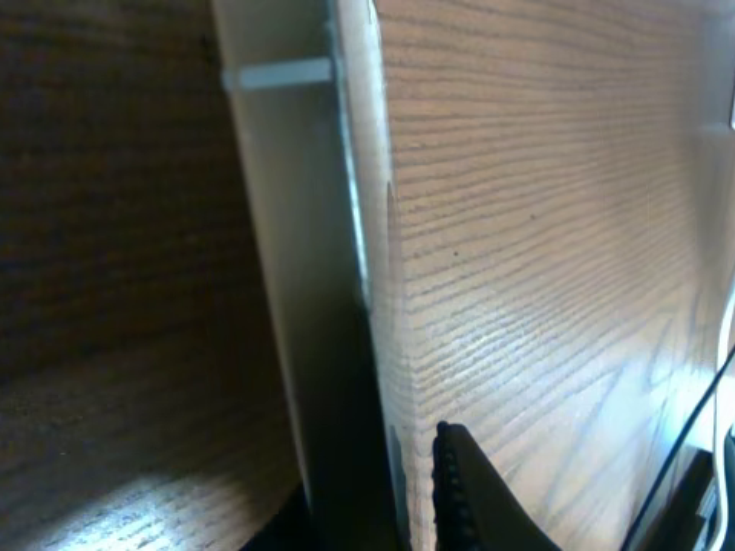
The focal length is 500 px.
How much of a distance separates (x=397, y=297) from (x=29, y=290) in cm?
7.5

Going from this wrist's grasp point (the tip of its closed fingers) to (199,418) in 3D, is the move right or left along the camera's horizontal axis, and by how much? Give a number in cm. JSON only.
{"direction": "left", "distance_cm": 3.6}

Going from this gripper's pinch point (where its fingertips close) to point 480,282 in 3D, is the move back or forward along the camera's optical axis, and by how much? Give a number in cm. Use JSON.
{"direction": "forward", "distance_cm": 5.4}

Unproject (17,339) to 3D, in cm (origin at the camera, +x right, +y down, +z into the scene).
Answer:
(-4.7, 0.9, 7.1)

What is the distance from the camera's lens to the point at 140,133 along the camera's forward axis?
7.7 cm

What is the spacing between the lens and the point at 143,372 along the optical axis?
8.3cm

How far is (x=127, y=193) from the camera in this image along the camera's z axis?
0.253 ft

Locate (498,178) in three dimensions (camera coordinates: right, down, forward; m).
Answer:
(0.039, -0.029, 0.147)

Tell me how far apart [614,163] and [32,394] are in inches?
8.41

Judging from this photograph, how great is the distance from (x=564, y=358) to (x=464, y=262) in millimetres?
91

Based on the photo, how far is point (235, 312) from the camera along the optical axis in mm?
93

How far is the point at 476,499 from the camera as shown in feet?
0.21

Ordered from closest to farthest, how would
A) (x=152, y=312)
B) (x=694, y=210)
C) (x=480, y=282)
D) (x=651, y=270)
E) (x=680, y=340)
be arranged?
(x=152, y=312)
(x=480, y=282)
(x=651, y=270)
(x=694, y=210)
(x=680, y=340)

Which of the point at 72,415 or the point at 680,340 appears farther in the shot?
the point at 680,340

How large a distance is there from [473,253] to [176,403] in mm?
90

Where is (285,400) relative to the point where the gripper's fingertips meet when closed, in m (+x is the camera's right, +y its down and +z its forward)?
(-0.023, -0.008, 0.009)

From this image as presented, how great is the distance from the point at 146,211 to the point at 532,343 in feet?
0.47

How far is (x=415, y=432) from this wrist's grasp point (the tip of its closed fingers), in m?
0.04

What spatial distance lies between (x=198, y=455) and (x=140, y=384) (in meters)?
0.02

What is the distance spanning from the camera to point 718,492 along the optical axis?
1.427ft

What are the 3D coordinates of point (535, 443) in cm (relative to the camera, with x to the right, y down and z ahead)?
(6.8, 6.8, 19.7)

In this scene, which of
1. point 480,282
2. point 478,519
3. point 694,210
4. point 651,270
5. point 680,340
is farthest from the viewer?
point 680,340

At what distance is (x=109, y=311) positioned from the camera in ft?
0.26

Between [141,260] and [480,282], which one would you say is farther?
[480,282]

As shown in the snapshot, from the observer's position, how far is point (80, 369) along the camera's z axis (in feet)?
0.25

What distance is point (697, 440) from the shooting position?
0.44 metres

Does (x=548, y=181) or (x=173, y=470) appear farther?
(x=548, y=181)
